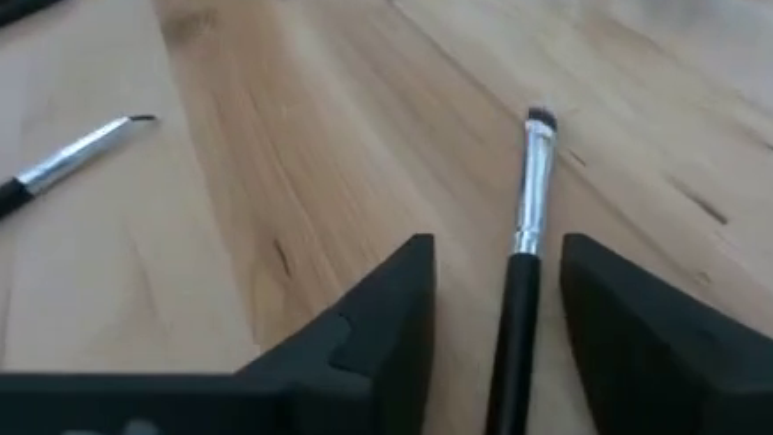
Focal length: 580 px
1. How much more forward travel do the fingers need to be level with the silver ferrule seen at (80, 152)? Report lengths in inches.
2.2
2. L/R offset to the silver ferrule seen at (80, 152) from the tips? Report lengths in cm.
left: 11.5
